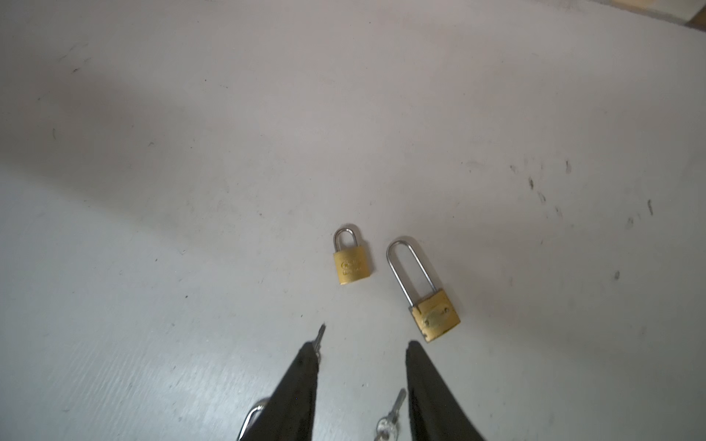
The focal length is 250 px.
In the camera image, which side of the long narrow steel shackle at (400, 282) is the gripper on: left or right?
left
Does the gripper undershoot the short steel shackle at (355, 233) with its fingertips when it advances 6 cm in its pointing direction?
Yes
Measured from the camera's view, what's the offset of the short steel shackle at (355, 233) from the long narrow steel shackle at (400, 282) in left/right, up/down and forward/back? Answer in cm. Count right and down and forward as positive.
-3.6, -3.6, +1.2
